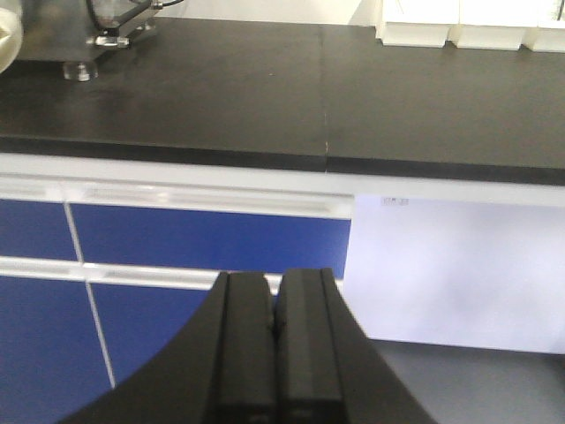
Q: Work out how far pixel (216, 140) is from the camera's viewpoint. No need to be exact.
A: Around 54 centimetres
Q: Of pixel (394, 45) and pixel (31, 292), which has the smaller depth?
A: Pixel (31, 292)
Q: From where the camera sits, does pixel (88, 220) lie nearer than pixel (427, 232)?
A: Yes
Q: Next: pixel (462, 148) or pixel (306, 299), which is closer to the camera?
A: Pixel (306, 299)
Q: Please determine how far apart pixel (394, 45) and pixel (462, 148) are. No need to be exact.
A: Around 49 centimetres
